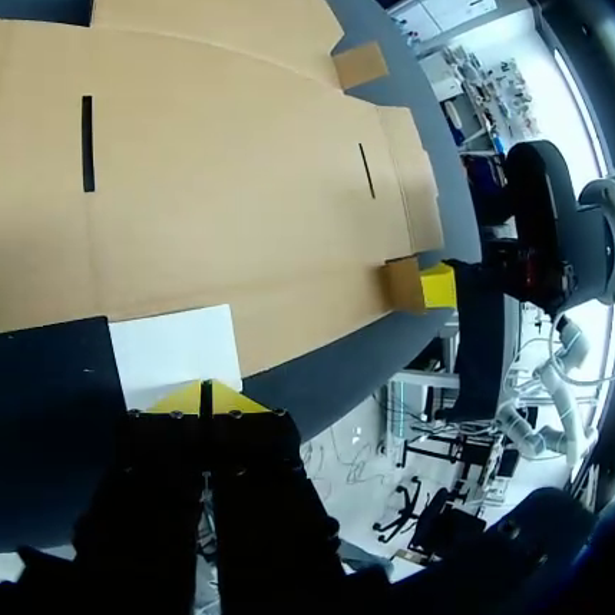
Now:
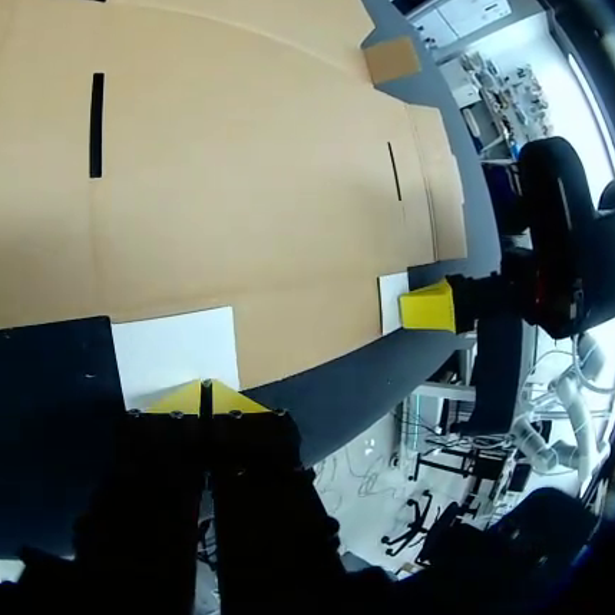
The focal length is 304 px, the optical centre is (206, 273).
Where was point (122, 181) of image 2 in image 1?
[115, 193]
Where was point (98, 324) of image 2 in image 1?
[96, 324]
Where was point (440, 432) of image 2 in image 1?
[426, 419]
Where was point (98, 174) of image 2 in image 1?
[91, 188]
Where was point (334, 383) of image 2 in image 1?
[310, 369]
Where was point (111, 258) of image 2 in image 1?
[106, 263]
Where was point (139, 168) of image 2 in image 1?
[129, 181]
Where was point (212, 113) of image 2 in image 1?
[194, 126]
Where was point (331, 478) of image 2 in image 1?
[319, 466]
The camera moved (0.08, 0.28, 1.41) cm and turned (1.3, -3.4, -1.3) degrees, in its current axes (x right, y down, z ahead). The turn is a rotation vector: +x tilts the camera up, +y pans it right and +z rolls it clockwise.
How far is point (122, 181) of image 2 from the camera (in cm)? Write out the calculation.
Match in image 1: (115, 193)
Lens distortion: small
With the camera's turn undone = (115, 193) rotated by (-1.3, 3.4, 1.3) degrees = (137, 200)
Disparity in y = 200 - 181 = 19 px
Pixels from centre = 200 - 273 = -73 px
Depth = (focal length * move down - pixels from centre * move ahead) / disparity = (304 * 0.28 - (-73) * 1.41) / 19 = (85.12 - (-102.93)) / 19 = 188.05 / 19 = 9.9 cm
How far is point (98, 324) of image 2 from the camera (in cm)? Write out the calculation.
Match in image 1: (96, 324)
Lens distortion: too large to triangulate
Estimated depth ≈ 9.1 cm
